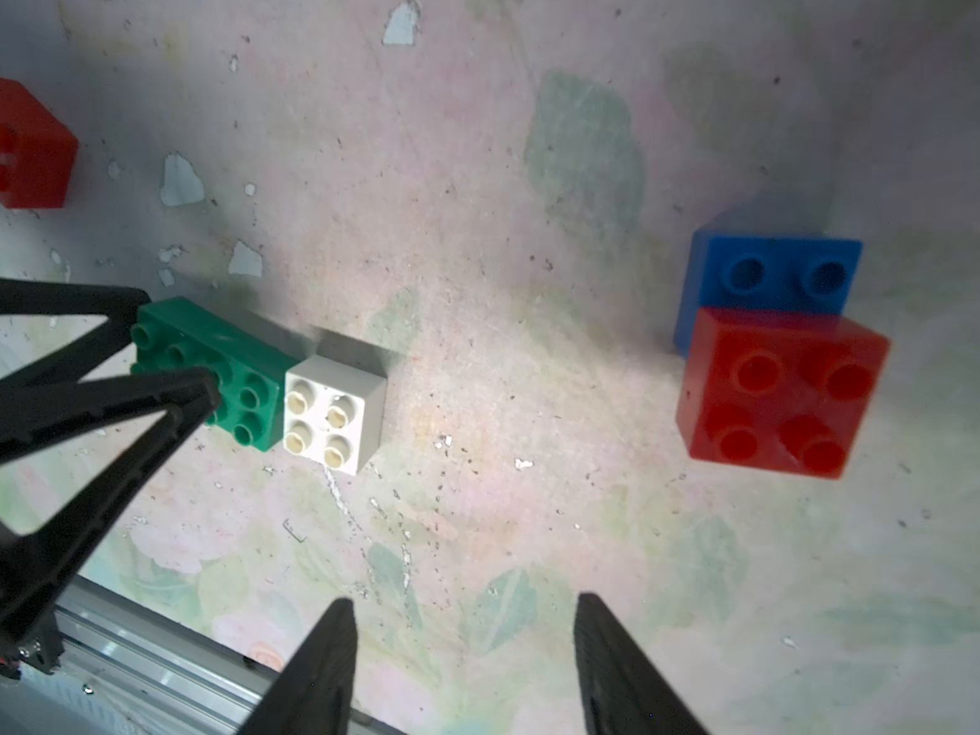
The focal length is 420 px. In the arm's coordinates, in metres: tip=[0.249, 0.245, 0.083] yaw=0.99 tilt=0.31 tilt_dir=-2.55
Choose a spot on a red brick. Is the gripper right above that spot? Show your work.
Red brick: at (780, 392)
Going straight down, the gripper lands at: (508, 445)
Gap right in the picture ≈ 0.063 m
Gap up in the picture ≈ 0.044 m
Picture right, in the arm's axes = (cos(yaw), sin(yaw)) = (cos(0.99), sin(0.99)) = (0.549, 0.836)
Picture up, in the arm's axes = (-sin(yaw), cos(yaw)) = (-0.836, 0.549)
Move = gap right · picture right + gap up · picture up = 0.063 · (0.549, 0.836) + 0.044 · (-0.836, 0.549) = (-0.002, 0.077) m
New position = tip + move = (0.249, 0.245) + (-0.002, 0.077) = (0.247, 0.322) m
Length of the move = √((-0.002)² + 0.077²) = 0.077 m
Lined up (within 0.02 m)? 0.077 ≥ 0.02, so no
